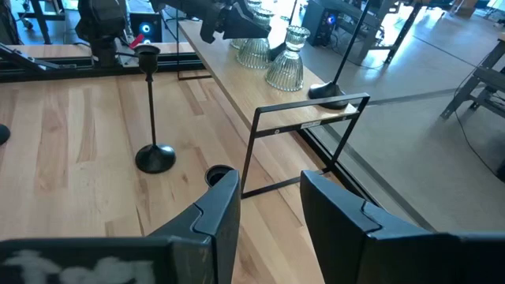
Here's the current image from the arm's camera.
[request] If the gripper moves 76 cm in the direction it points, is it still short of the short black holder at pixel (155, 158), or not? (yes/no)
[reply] No.
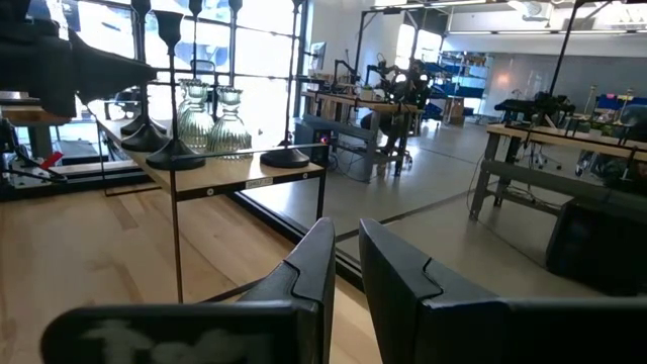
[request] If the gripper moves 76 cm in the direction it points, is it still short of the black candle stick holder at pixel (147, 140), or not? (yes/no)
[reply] No.
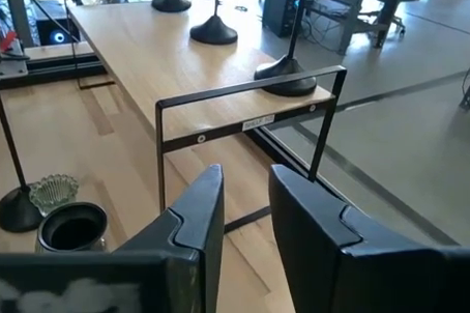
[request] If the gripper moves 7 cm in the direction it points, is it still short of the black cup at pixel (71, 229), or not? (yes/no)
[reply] No.
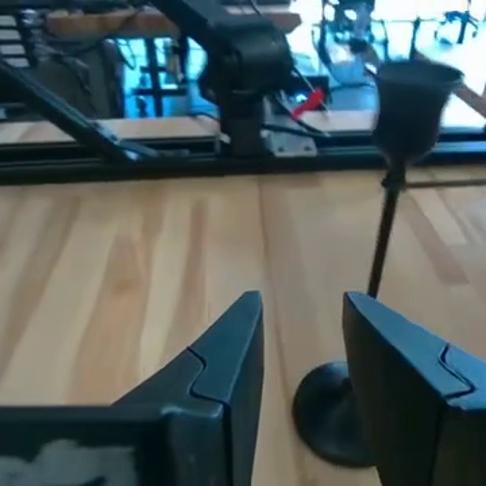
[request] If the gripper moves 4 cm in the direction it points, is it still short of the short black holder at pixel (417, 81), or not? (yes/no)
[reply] Yes.
